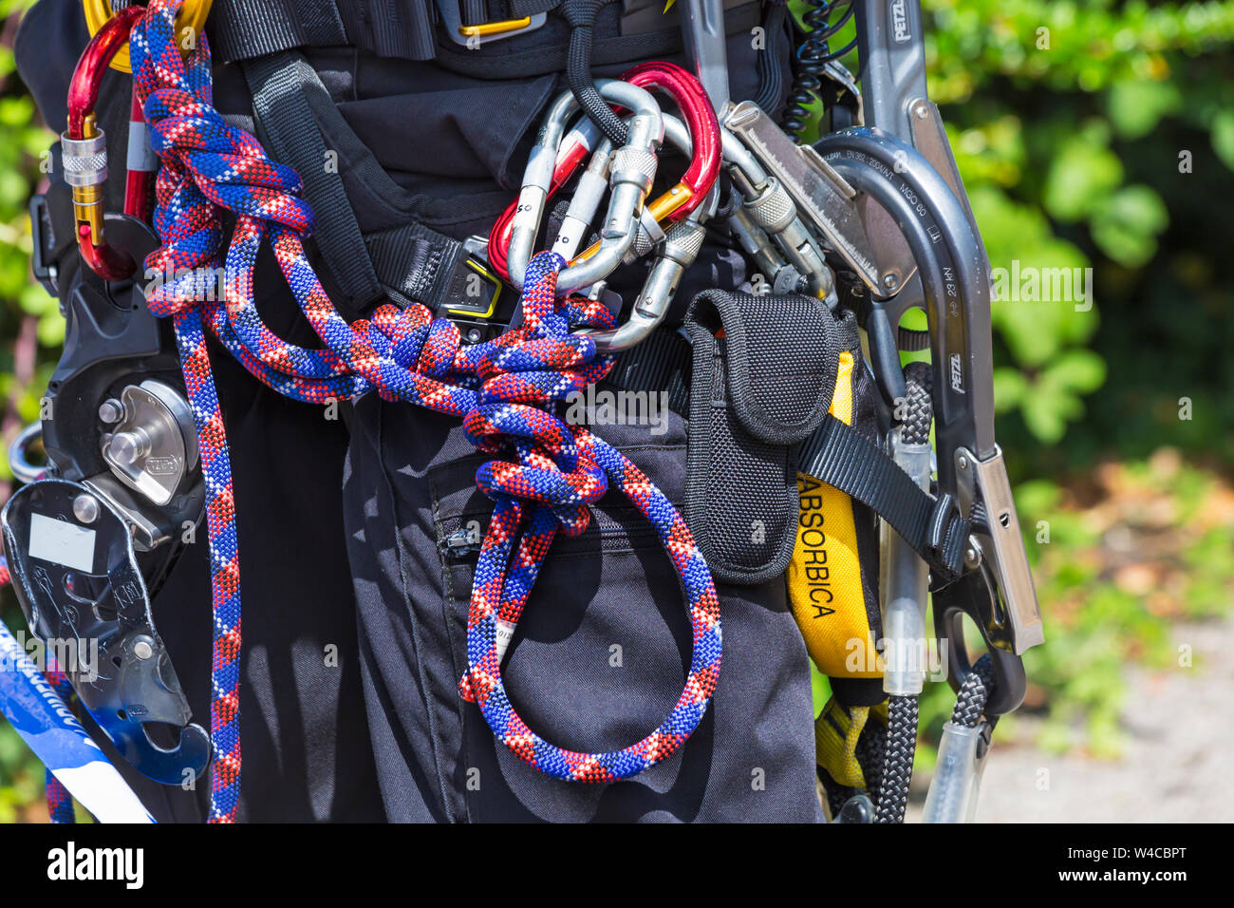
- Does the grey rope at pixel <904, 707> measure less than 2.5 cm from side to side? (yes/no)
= Yes
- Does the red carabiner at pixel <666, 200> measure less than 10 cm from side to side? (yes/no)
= Yes
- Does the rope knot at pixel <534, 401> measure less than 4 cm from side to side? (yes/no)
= No
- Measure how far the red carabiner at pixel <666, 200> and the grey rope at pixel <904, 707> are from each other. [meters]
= 0.284
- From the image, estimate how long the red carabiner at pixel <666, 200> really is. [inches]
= 4.8
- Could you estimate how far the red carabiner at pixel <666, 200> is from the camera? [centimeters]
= 85.3
